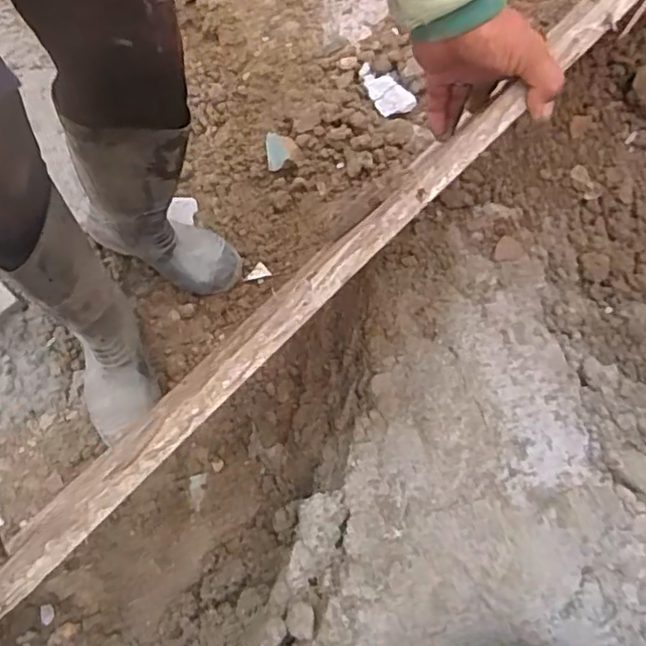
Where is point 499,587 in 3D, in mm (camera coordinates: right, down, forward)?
(161, 241, 624)

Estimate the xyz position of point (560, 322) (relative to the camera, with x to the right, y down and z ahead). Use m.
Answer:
(0.273, -0.004, 0.758)

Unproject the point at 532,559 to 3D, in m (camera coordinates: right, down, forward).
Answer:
(0.192, 0.217, 0.630)

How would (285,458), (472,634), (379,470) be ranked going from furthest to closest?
(285,458) > (379,470) > (472,634)

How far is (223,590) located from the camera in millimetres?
725

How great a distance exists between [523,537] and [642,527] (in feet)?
0.378

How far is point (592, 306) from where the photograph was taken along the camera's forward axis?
0.848 m

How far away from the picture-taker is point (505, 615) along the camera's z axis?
628 mm

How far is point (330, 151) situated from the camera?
0.904m

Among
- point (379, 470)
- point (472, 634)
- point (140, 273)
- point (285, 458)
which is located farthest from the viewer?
point (140, 273)

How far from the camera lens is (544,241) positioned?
0.840m

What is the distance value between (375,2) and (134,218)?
0.525m

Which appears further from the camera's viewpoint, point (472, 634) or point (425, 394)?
point (425, 394)

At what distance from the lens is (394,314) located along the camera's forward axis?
77.3 cm

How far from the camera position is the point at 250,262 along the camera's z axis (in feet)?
3.201

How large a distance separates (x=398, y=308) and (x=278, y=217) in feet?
0.937

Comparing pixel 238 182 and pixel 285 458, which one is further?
pixel 238 182

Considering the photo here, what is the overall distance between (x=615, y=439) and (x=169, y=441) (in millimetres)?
473

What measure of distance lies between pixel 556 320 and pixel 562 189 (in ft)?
0.665

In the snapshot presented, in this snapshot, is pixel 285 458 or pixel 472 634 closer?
pixel 472 634

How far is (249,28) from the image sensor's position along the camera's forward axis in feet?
3.290

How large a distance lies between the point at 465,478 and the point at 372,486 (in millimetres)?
95

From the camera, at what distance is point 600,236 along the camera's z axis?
2.809 ft
